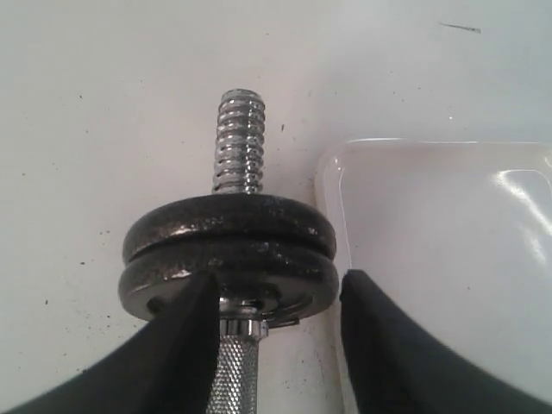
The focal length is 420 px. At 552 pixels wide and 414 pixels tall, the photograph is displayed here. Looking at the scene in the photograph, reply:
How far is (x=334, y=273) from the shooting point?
0.548 ft

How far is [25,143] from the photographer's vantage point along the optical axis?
0.785 feet

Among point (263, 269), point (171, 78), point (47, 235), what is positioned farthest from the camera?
point (171, 78)

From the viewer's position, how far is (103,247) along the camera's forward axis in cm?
22.5

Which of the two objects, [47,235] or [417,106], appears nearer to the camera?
[47,235]

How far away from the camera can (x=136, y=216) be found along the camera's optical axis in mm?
235

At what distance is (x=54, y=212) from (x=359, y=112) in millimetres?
197

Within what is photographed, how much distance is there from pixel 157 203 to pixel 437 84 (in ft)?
0.716

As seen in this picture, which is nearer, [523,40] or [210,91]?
[210,91]

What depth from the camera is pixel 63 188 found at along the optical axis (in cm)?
23.4

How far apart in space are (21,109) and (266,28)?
167mm

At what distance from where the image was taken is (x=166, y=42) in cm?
28.4

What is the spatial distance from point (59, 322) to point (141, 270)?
0.292ft

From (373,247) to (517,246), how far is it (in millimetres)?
94

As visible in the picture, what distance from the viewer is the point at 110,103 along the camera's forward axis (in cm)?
25.9

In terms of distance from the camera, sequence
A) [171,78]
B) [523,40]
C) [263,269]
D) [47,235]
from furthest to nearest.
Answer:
1. [523,40]
2. [171,78]
3. [47,235]
4. [263,269]

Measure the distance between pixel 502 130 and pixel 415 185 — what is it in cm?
8.7

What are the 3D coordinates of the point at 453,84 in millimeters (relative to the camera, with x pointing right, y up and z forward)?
(133, 77, 318)

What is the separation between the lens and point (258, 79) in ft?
0.939

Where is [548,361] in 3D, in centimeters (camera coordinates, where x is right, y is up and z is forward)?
(15.4, -9.8, 24.0)

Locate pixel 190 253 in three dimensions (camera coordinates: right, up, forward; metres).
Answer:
(-0.029, -0.022, 0.145)

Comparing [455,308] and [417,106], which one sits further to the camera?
[417,106]

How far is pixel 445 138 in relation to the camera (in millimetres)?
295
